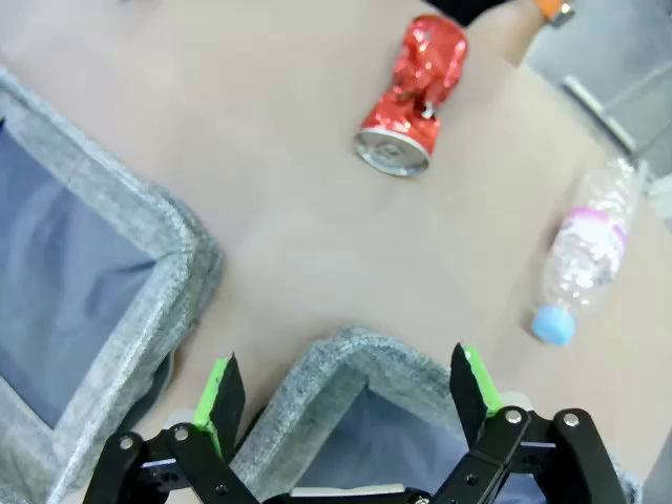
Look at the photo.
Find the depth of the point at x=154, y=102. 25.2cm.
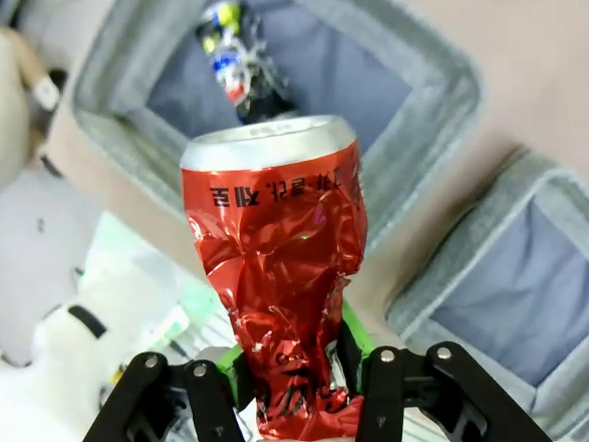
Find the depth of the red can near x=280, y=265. 11.2cm.
